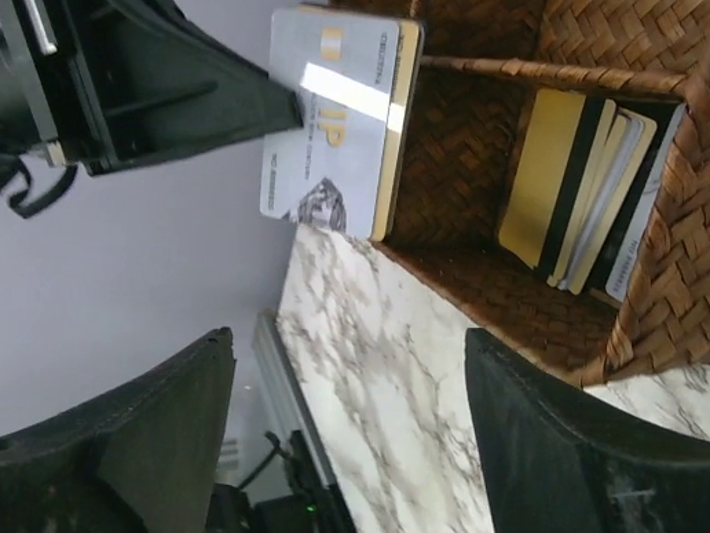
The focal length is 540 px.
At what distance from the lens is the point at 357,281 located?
1.600 feet

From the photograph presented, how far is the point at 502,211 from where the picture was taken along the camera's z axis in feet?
1.004

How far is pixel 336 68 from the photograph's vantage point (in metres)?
0.213

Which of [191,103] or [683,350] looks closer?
[683,350]

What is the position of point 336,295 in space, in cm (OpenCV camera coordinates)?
(-1.8, 2.8, 53.1)

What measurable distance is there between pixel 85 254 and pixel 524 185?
51.1 centimetres

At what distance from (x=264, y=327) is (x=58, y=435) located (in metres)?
0.676

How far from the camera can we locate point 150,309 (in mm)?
690

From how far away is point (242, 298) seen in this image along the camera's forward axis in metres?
0.734

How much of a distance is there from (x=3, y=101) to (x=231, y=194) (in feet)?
1.282

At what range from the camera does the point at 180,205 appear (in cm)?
61.7

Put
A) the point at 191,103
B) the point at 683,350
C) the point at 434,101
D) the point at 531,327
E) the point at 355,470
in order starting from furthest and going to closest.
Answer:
the point at 355,470, the point at 434,101, the point at 191,103, the point at 531,327, the point at 683,350

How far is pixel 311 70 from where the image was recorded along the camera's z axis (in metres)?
0.217

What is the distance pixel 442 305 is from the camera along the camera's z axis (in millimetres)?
368

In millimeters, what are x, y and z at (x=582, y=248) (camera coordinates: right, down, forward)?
(107, -8, 250)

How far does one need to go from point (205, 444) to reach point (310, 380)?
0.490m

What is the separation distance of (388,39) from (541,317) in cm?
12.6

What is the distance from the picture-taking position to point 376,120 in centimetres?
21.3

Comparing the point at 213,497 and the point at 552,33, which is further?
the point at 213,497

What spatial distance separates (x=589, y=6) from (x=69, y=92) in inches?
9.39

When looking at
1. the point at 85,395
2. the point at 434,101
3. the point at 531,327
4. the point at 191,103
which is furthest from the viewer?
the point at 85,395

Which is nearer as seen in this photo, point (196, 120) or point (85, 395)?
point (196, 120)

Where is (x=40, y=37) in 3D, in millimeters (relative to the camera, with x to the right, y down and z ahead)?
(-127, -93, 219)
